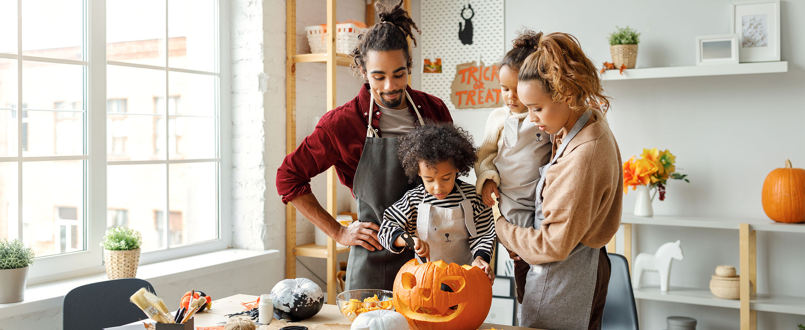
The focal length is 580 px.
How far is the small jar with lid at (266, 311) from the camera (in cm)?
159.1
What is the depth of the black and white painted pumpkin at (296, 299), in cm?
161.2
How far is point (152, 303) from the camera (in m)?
1.35
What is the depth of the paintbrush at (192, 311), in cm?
139.6
